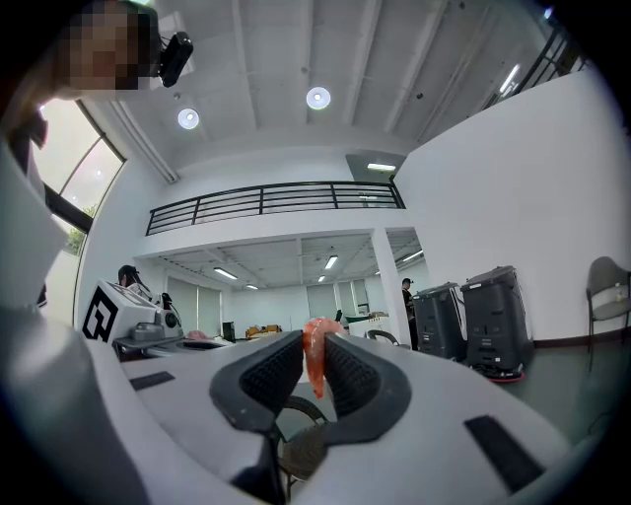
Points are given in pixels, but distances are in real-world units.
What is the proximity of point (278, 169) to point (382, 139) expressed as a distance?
3338 millimetres

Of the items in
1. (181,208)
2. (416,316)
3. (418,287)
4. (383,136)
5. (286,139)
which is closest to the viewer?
(416,316)

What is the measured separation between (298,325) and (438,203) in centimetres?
630.6

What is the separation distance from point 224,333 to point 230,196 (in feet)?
16.604

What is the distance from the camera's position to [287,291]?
646.6 centimetres

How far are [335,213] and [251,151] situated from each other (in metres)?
2.554

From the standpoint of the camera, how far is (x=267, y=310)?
609.5 centimetres

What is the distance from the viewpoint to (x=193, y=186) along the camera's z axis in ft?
8.807

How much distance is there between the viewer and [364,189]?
304.0cm

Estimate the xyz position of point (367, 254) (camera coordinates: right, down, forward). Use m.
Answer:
(1.585, -0.065, 4.517)

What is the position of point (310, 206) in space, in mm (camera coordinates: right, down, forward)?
(-121, -955, 2735)

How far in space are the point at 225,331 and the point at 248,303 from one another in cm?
155.8

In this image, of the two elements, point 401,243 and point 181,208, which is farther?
point 401,243

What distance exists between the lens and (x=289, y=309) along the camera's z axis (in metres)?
6.248

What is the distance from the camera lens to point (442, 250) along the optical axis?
202.7 centimetres

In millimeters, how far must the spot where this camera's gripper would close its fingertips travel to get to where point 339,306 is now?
6855

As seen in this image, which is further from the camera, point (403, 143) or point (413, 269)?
point (413, 269)

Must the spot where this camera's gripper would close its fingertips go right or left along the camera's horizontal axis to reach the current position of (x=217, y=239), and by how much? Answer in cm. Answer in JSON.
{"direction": "left", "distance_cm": 160.5}

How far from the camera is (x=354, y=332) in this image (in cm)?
452.6

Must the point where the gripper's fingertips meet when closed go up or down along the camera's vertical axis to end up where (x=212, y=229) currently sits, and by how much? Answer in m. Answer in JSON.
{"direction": "up", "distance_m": 0.520}

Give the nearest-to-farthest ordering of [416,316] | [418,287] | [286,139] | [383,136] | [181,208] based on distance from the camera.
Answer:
1. [416,316]
2. [181,208]
3. [286,139]
4. [383,136]
5. [418,287]

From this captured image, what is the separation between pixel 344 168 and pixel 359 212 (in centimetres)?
151.4

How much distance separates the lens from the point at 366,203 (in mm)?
2961

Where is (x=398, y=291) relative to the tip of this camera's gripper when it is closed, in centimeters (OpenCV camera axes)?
(132.4, 49.8, 207.7)

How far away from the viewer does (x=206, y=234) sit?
7.090 feet

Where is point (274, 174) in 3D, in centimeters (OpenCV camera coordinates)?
(-91.3, -181.1, 294.6)
